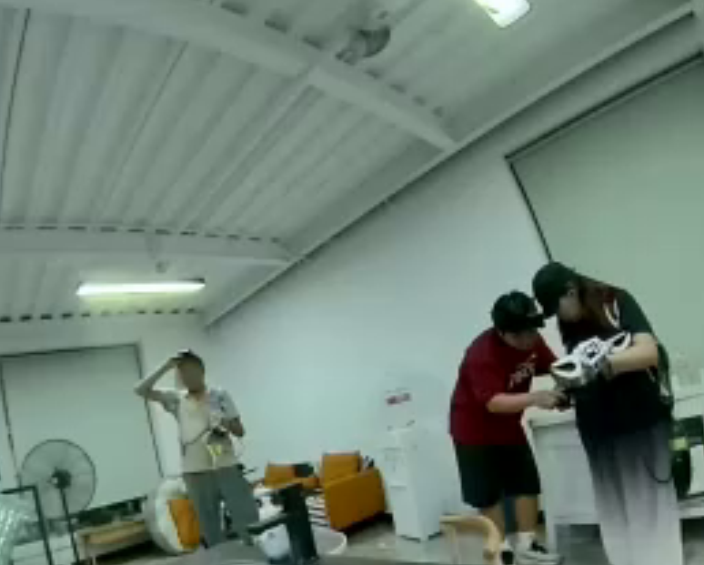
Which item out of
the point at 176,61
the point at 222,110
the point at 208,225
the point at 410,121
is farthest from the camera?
the point at 208,225

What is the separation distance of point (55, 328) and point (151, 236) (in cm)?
191.0

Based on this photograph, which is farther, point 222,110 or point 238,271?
point 238,271

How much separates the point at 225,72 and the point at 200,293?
306.3 cm

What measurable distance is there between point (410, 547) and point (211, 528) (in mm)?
1463

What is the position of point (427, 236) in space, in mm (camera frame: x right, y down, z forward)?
(604, -377, 3516)

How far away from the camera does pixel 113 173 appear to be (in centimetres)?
241.0

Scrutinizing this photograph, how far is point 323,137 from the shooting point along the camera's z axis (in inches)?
116.35

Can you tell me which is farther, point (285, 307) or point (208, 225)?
point (285, 307)

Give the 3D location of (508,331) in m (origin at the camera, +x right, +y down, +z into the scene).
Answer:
(0.757, 0.210, 2.031)

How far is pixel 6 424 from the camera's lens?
3.030 m

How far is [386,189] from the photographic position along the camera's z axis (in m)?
3.526

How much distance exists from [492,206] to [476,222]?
169 millimetres

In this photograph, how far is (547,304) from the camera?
68.76 inches

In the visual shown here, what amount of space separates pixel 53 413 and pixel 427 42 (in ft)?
15.081

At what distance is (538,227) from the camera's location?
3.046 meters

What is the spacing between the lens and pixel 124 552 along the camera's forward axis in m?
3.268

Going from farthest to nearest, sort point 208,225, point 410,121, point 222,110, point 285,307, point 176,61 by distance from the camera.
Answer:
point 285,307 > point 208,225 > point 410,121 > point 222,110 > point 176,61

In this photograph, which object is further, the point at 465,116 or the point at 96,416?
the point at 96,416

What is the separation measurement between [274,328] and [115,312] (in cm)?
189.0

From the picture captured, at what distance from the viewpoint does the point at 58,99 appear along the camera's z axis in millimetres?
1748

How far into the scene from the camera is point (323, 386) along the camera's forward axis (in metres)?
4.005

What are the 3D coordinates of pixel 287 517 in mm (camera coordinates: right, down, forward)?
(-114, 484, 757)
